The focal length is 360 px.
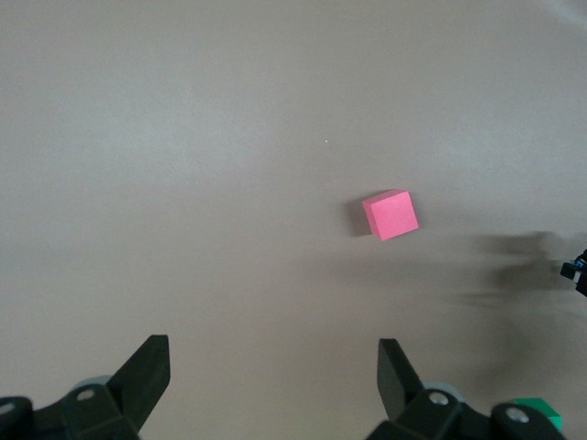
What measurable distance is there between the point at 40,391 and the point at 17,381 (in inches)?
1.66

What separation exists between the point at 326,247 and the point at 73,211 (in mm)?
418

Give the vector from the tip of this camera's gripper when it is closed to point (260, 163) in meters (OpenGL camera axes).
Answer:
(-0.047, 0.159, -0.408)

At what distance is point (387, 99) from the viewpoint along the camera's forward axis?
1.841ft

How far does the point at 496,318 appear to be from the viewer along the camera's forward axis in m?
0.619

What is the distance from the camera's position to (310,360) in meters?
0.624

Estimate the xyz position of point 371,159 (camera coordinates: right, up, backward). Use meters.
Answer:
(0.122, 0.105, -0.574)

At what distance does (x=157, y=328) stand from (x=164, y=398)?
133 mm

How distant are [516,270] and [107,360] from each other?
72.7cm

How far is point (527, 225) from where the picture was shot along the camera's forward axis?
0.596m

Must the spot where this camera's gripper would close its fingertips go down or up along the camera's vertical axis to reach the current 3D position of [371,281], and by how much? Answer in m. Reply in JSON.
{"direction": "down", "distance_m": 0.036}

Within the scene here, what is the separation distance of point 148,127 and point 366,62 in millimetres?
358

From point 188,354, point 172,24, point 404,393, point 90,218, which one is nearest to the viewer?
point 404,393

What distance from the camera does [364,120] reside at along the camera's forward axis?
0.565 m

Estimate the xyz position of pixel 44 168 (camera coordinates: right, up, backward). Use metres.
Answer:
(-0.405, 0.090, -0.566)

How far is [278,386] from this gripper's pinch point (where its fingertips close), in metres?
0.519

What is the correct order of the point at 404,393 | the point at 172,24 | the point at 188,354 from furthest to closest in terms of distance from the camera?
1. the point at 188,354
2. the point at 172,24
3. the point at 404,393

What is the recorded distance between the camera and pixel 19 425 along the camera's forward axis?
95mm

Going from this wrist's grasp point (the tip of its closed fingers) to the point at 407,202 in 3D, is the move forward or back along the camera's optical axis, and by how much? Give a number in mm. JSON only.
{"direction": "forward", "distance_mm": 361}

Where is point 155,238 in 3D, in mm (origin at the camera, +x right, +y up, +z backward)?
(-233, -25, -586)

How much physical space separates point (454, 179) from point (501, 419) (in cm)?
54.4

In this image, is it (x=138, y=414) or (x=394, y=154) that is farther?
(x=394, y=154)

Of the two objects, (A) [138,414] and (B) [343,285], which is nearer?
(A) [138,414]

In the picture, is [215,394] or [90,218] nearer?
[90,218]

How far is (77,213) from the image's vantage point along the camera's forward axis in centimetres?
57.7

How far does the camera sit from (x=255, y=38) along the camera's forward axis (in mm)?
544

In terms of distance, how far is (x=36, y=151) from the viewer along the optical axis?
56.2 cm
